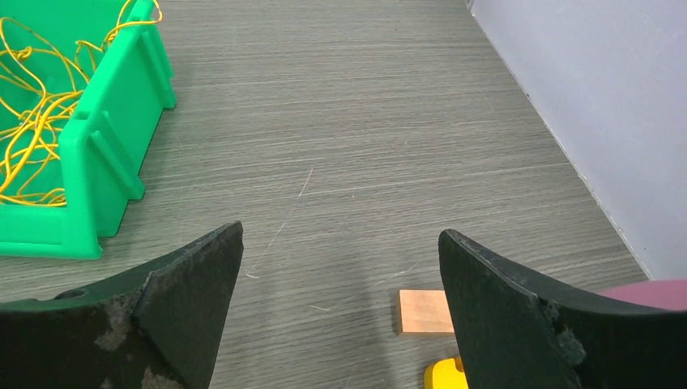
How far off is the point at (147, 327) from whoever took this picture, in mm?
79

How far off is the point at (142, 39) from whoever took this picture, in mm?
229

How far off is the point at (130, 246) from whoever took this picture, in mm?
224

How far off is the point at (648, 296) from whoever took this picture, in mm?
179

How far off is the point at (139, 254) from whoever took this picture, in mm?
222

